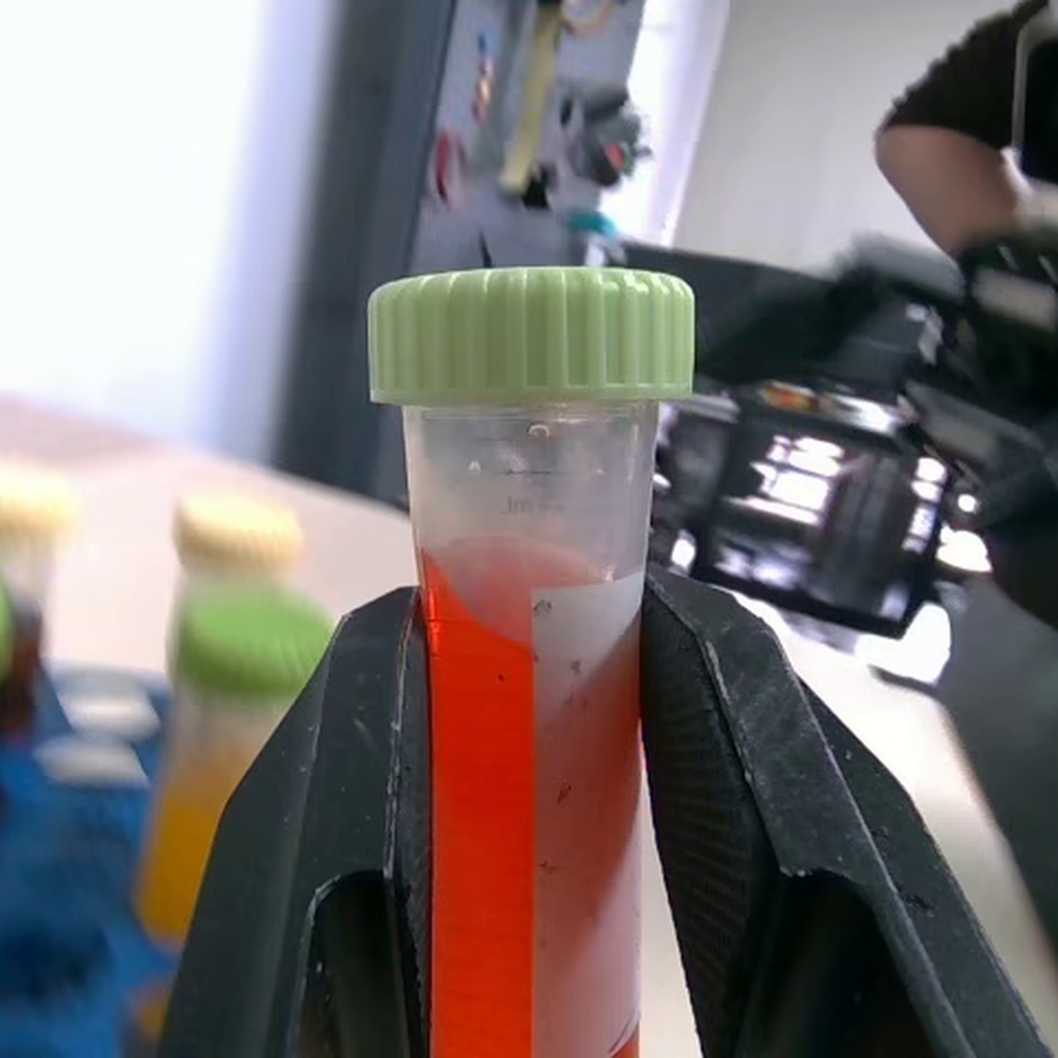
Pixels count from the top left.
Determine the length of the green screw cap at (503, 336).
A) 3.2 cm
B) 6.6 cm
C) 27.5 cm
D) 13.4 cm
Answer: A
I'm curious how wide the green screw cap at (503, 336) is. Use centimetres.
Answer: 1.2 cm
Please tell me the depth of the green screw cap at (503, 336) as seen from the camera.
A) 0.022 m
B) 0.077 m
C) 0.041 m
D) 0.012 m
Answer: B
